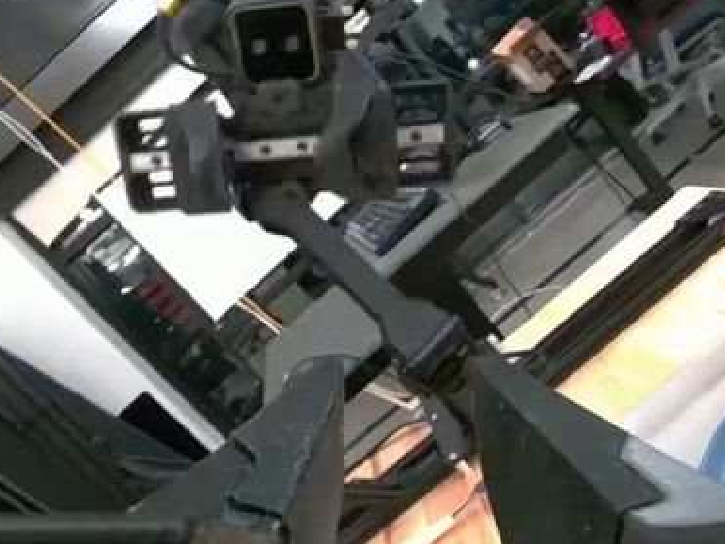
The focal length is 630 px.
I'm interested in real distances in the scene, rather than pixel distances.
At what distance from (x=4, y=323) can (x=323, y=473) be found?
3.561 m

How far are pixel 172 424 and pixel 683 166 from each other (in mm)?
2960

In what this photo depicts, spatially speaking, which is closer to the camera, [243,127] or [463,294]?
[243,127]

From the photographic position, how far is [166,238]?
297.6 cm

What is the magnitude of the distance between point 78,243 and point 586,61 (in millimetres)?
2615

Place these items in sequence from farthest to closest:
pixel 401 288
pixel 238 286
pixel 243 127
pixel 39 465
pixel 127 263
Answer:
1. pixel 127 263
2. pixel 238 286
3. pixel 39 465
4. pixel 401 288
5. pixel 243 127

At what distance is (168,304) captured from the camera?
3.421 metres

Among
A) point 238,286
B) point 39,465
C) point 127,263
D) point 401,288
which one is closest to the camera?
point 401,288

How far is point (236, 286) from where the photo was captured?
304.8 centimetres

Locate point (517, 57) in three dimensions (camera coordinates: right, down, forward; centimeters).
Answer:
(62.6, -86.7, 254.7)

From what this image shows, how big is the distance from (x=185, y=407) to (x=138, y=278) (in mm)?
756

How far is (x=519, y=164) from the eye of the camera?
1.062 meters

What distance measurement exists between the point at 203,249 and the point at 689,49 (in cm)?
263.7

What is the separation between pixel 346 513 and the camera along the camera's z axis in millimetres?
747

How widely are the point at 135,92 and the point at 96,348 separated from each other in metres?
1.351

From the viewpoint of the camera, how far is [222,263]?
3.023m

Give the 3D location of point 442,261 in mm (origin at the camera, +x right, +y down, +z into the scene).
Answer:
(134, -18, 1065)

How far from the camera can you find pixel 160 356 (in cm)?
345.5

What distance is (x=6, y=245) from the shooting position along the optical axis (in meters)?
3.204

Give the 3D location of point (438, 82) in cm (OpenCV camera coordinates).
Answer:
(4.2, -10.6, 35.3)

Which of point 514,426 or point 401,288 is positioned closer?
point 514,426

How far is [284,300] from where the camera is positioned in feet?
10.336
